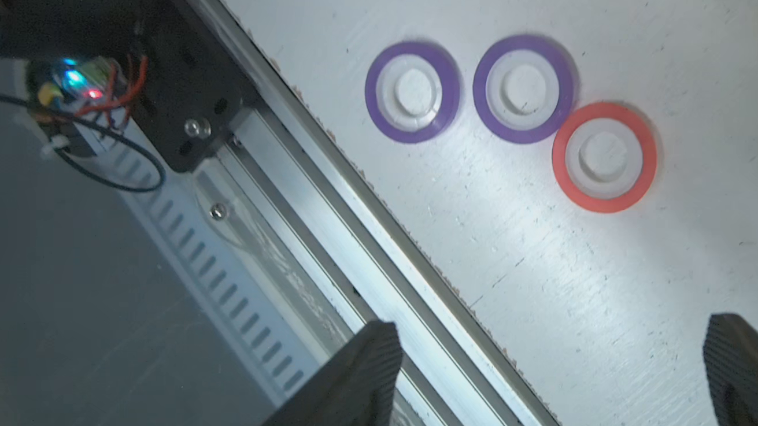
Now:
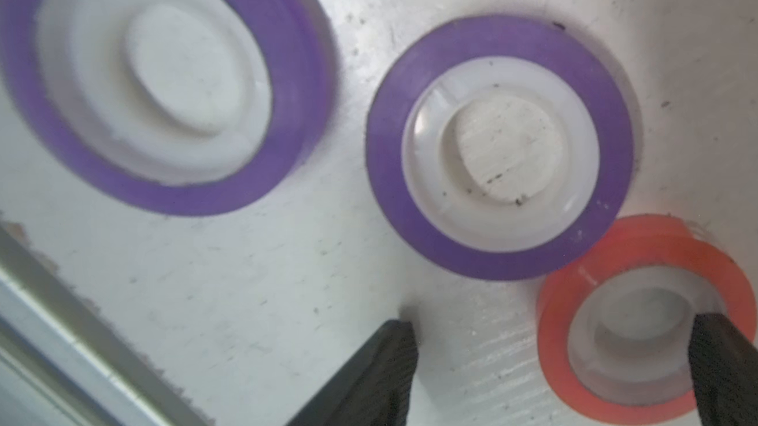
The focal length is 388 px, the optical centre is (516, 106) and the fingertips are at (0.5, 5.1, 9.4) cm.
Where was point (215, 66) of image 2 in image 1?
[424, 88]
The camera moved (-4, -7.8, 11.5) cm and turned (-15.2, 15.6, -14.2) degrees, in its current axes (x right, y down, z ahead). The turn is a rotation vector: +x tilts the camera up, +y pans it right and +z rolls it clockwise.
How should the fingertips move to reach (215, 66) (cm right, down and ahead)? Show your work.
Same point in image 1: (424, 88)
Lens distortion: small
With the camera's turn undone = (424, 88) rotated by (15.2, -15.6, 14.2) degrees = (315, -68)
Disparity in y = -68 - 66 = -134 px
Pixels from centre = -68 - 106 = -174 px
Depth = (focal length · move down - pixels from centre · move ahead) / disparity = (388 · (-7.8) - (-174) · 11.5) / (-134) = (-3026.4 - (-2001)) / (-134) = -1025.4 / (-134) = 7.7 cm
Right of the camera = (x - centre x) · depth / focal length = (215 - 516) · 7.7 / 388 = -6.0 cm
Down from the camera = (y - centre y) · depth / focal length = (66 - 106) · 7.7 / 388 = -0.8 cm
From the fingertips = (right, down, depth) - fingertips = (-6.0, -0.8, 7.7) - (0.5, 5.1, 9.4) = (-6.5, -5.9, -1.7) cm
Between the fingers? no
